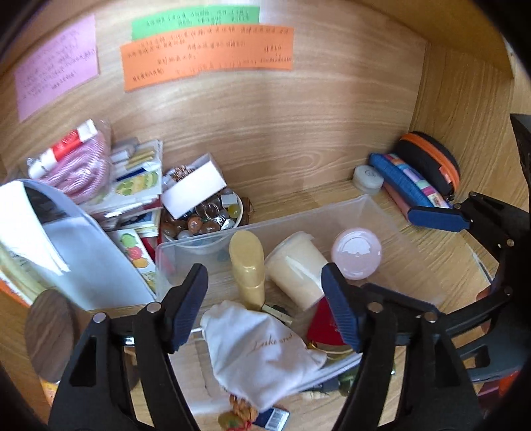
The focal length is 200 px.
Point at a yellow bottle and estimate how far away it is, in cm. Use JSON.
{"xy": [246, 249], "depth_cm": 14.8}
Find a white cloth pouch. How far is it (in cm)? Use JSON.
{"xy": [259, 359], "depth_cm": 10.9}
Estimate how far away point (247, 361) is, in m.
0.11
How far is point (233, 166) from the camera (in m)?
0.29
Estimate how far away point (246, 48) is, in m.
0.18
